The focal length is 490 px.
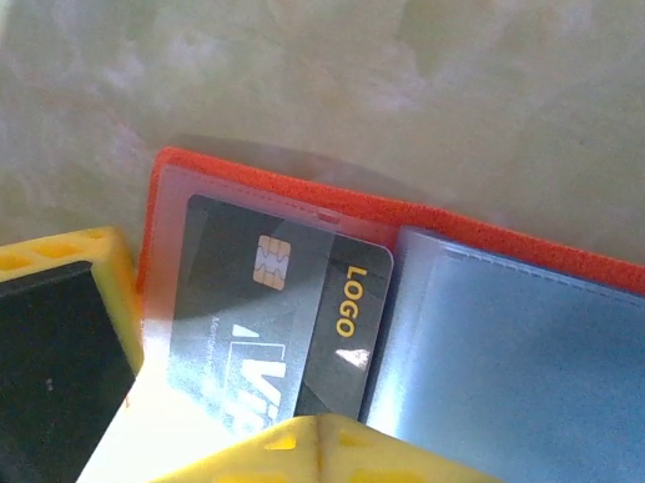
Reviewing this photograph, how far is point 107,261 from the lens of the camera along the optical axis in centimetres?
10.9

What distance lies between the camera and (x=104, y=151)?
144 mm

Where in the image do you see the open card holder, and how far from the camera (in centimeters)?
(530, 361), 9.6 centimeters

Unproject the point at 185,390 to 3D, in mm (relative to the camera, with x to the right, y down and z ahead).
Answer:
(-40, 43, 140)

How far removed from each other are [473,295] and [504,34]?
51mm

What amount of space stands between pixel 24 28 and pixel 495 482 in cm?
18.0

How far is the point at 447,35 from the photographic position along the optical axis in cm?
9.9

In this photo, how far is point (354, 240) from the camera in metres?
0.109

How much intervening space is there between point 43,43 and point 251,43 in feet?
0.260

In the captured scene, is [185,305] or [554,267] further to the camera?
[185,305]

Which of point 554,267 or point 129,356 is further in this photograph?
point 129,356

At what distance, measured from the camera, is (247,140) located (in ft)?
0.399

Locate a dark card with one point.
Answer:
(281, 311)

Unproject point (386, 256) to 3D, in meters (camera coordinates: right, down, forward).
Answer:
(0.014, 0.003, 0.107)

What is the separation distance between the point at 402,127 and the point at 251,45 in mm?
44

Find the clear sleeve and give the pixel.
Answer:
[175, 230]

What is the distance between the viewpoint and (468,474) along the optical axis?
67 millimetres

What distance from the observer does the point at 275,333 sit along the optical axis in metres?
0.122

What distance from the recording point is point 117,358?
115 millimetres

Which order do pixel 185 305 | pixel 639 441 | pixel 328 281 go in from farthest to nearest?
pixel 185 305 → pixel 328 281 → pixel 639 441
